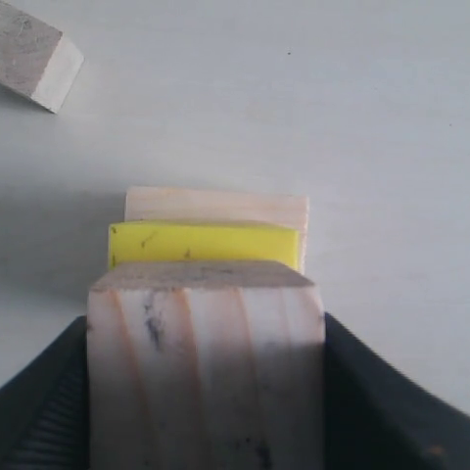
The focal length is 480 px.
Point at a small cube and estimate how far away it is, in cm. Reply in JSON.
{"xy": [27, 55], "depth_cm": 24.7}
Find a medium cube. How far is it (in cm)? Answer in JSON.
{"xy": [206, 372], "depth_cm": 9.8}
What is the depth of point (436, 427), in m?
0.07
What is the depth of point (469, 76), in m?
0.28
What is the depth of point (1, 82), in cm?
24.9
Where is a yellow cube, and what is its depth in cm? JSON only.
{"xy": [201, 246], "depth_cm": 15.1}
